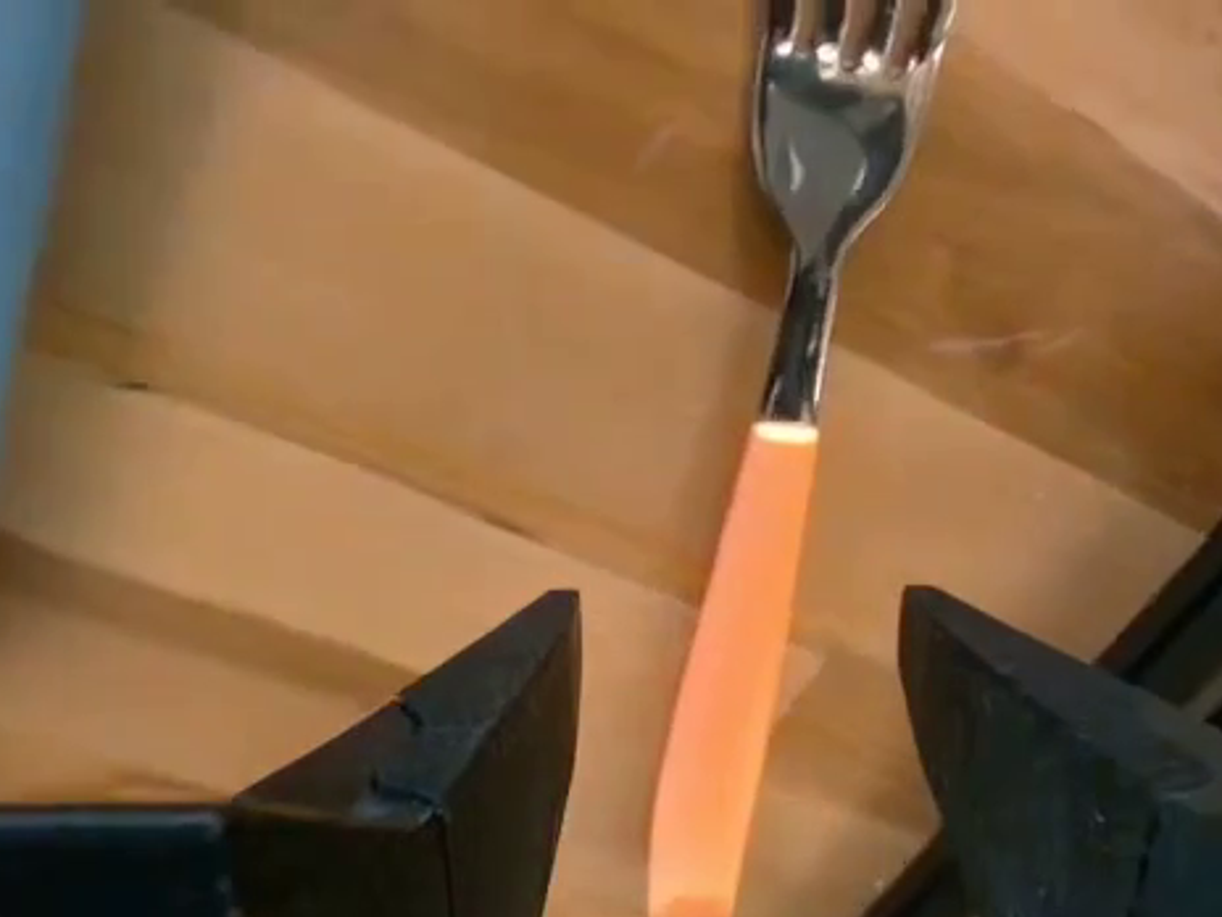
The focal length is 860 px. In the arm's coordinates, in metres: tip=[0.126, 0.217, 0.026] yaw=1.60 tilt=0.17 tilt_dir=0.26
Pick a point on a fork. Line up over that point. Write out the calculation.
Fork: pixel (772, 449)
Spot straight below the gripper: (721, 457)
Gap right in the picture ≈ 0.009 m
Gap up in the picture ≈ 0.003 m
Picture right, in the arm's axes = (cos(yaw), sin(yaw)) = (cos(1.60), sin(1.60)) = (-0.029, 1.000)
Picture up, in the arm's axes = (-sin(yaw), cos(yaw)) = (-1.000, -0.029)
Move = gap right · picture right + gap up · picture up = 0.009 · (-0.029, 1.000) + 0.003 · (-1.000, -0.029) = (-0.003, 0.009) m
Goal = tip + move = (0.126, 0.217) + (-0.003, 0.009) = (0.123, 0.226) m
Distance to move = √((-0.003)² + 0.009²) = 0.009 m
Lined up already (within 0.02 m)? 0.009 < 0.02, so yes
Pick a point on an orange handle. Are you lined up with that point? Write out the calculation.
Orange handle: pixel (738, 662)
Spot straight below the gripper: (721, 457)
Gap right in the picture ≈ 0.005 m
Gap up in the picture ≈ -0.041 m
Picture right, in the arm's axes = (cos(yaw), sin(yaw)) = (cos(1.60), sin(1.60)) = (-0.029, 1.000)
Picture up, in the arm's axes = (-sin(yaw), cos(yaw)) = (-1.000, -0.029)
Move = gap right · picture right + gap up · picture up = 0.005 · (-0.029, 1.000) + (-0.041) · (-1.000, -0.029) = (0.041, 0.006) m
Goal = tip + move = (0.126, 0.217) + (0.041, 0.006) = (0.167, 0.223) m
Distance to move = √(0.041² + 0.006²) = 0.041 m
Lined up (within 0.02 m)? 0.041 ≥ 0.02, so no
